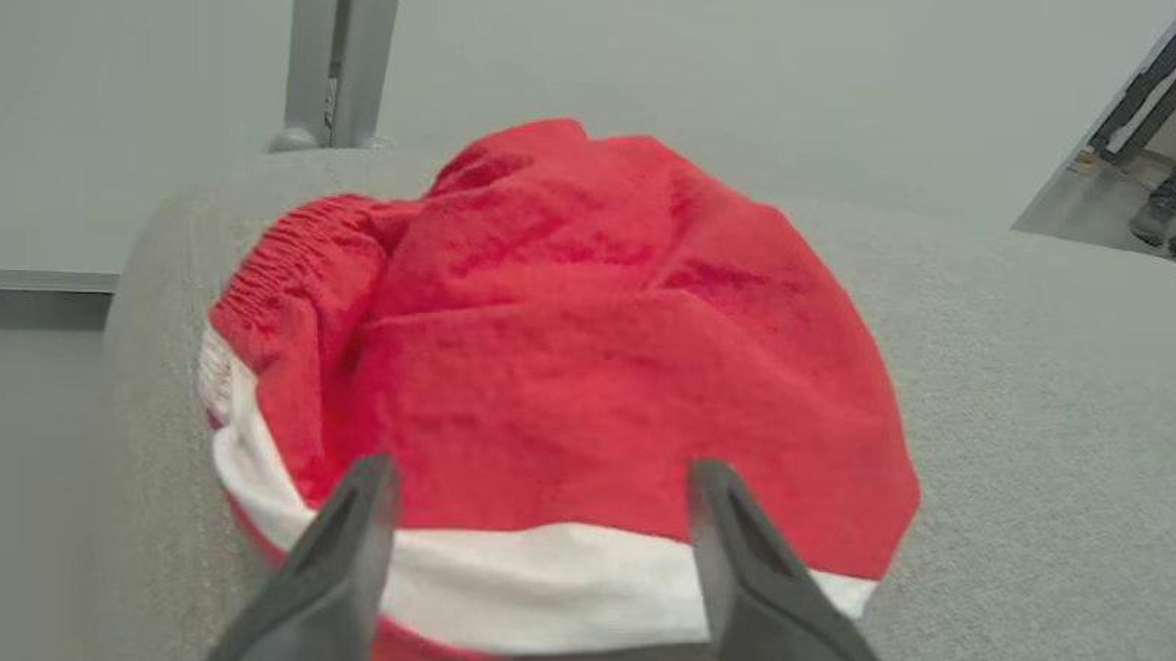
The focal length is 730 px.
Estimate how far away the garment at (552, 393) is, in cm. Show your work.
Physical size ~ 17.0 cm
Edge pixels: (215, 454), (870, 337)
Size in the image = sqrt((870 - 215)**2 + (454 - 337)**2) = 665 px
Distance from the camera = focal length * physical size / size in the image = 730 * 17.0 / 665 = 18.7 cm
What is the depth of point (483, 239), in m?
0.189
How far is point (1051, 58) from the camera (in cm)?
85.8
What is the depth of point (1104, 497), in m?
0.280
